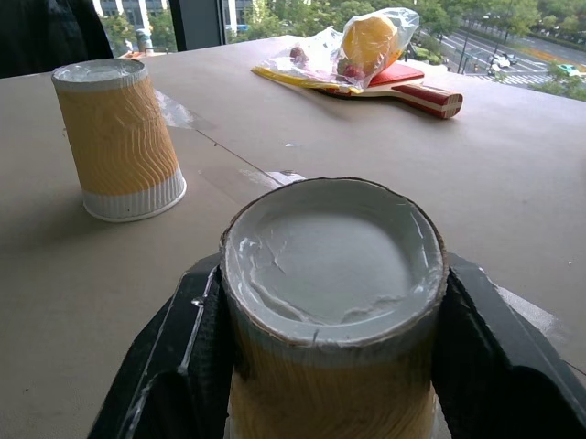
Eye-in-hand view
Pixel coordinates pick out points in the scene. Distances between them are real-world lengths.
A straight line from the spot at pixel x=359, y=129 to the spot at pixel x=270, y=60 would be 9.8 in long.
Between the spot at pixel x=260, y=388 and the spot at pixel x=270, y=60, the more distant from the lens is the spot at pixel x=270, y=60.
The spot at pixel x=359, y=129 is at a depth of 13.9 in.
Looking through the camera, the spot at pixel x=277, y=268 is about 3.1 in away.
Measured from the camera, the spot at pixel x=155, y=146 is 8.8 in away.
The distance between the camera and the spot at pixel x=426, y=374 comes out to 3.0 in.
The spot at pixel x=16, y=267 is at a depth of 7.9 in.
